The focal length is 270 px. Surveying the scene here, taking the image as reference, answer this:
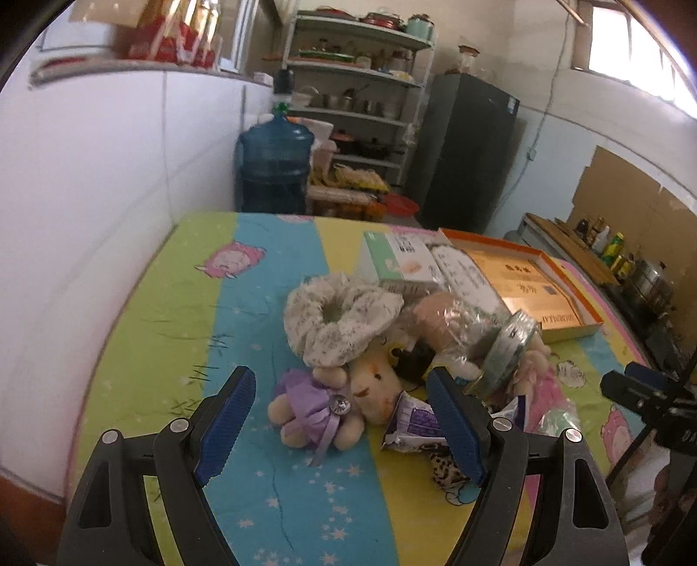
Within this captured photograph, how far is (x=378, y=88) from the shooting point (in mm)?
1696

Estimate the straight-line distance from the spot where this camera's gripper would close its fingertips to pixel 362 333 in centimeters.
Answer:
5.7

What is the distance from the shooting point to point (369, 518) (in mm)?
140

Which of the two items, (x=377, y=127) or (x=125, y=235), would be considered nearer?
(x=125, y=235)

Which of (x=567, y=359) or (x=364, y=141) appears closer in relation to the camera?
(x=567, y=359)

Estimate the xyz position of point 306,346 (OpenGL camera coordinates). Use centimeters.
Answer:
(-3.0, -3.8, -20.7)

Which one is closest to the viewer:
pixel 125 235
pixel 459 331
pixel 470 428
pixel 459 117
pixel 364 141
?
pixel 470 428

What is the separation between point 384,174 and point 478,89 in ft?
3.514

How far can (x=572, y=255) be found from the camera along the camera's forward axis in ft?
2.833

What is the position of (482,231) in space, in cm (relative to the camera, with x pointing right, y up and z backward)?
(128.2, 62.2, -221.3)

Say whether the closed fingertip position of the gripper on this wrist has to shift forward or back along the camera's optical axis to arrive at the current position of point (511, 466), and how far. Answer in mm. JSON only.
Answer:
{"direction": "back", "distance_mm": 78}

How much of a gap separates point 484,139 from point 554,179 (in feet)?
2.015

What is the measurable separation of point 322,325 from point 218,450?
0.143 m

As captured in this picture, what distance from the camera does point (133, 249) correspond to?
27.0cm

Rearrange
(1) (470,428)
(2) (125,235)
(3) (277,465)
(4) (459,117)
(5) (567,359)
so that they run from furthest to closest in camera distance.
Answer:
1. (4) (459,117)
2. (5) (567,359)
3. (2) (125,235)
4. (3) (277,465)
5. (1) (470,428)

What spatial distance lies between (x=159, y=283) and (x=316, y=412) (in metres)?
0.247

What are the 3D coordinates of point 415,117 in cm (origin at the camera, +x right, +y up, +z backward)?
(52.8, 133.9, -161.3)

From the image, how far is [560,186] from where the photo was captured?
1.319 m

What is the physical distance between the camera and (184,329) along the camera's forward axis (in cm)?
23.2

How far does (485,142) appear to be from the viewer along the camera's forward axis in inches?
62.65

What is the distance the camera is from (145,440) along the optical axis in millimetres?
61

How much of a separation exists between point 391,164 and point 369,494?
2.127m

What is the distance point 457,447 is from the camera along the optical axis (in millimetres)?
78

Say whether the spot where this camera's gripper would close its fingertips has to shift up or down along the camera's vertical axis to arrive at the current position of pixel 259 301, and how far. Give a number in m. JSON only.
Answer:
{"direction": "up", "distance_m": 0.031}

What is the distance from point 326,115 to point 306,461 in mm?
2250

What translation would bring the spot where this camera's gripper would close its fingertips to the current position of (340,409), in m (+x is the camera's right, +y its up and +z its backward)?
(-0.002, -0.044, -0.049)

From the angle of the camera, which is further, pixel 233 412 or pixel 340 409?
pixel 340 409
